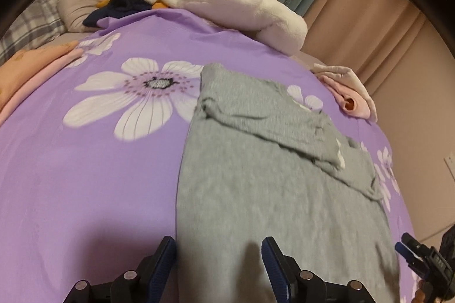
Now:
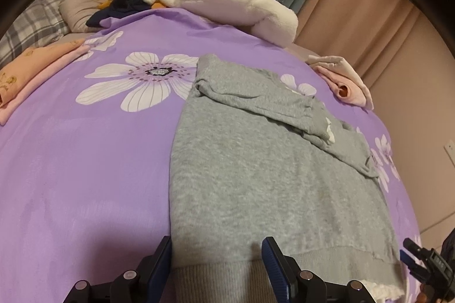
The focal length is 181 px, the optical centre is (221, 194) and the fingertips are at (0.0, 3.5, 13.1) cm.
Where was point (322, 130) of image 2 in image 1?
[333, 156]
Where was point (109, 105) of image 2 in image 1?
[101, 129]
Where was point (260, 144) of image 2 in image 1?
[273, 180]
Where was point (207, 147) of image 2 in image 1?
[218, 191]
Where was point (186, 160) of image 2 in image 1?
[195, 212]
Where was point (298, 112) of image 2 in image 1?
[310, 135]
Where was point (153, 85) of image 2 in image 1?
[152, 101]
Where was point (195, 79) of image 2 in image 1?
[201, 96]
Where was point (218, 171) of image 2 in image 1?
[230, 224]
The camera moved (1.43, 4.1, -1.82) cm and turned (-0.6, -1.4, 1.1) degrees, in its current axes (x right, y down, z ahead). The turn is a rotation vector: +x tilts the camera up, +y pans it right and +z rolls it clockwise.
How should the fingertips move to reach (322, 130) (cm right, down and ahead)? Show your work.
In image 1: (333, 156)
Lens distortion: too large to triangulate
Depth ≈ 25.9 cm
Right of the camera ≈ 17.2 cm
Down from the camera ≈ -10.8 cm
From the fingertips = (right, down, depth) - fingertips = (17.2, -10.8, 25.9) - (0.0, 3.5, 13.1) = (17.2, -14.3, 12.8) cm
Would closing now pinch that exact spot? no
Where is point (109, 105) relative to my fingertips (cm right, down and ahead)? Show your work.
In image 1: (101, 129)
Lens distortion: too large to triangulate
Depth ≈ 16.5 cm
Right of the camera ≈ -13.3 cm
Down from the camera ≈ -10.6 cm
From the fingertips = (right, down, depth) - fingertips = (-13.3, -10.6, 16.5) - (0.0, 3.5, 13.1) = (-13.3, -14.1, 3.4) cm
Would closing now pinch that exact spot? no
